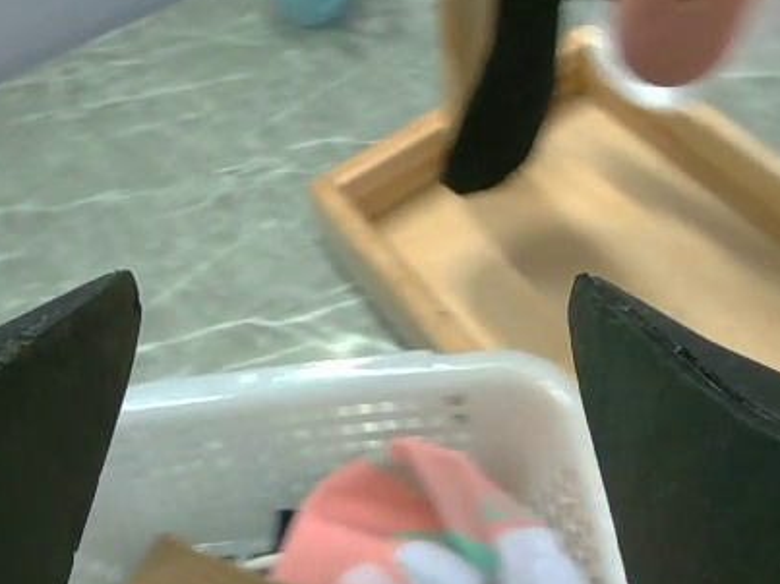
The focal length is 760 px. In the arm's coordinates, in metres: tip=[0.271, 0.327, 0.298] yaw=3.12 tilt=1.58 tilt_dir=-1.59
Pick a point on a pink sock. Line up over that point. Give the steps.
Pink sock: at (409, 534)
Spot straight below the gripper: (424, 576)
Offset right in the picture ≈ -0.006 m
Offset up in the picture ≈ 0.020 m
Picture right, in the arm's axes = (cos(yaw), sin(yaw)) = (cos(3.12), sin(3.12)) = (-1.000, 0.022)
Picture up, in the arm's axes = (-sin(yaw), cos(yaw)) = (-0.022, -1.000)
Move = offset right × picture right + offset up × picture up = -0.006 × (-1.000, 0.022) + 0.020 × (-0.022, -1.000) = (0.006, -0.020) m
Goal = tip + move = (0.271, 0.327) + (0.006, -0.020) = (0.277, 0.307) m
Distance to move = √(0.006² + (-0.020)²) = 0.021 m
Lined up to begin with (within 0.02 m)? 0.021 ≥ 0.02, so no
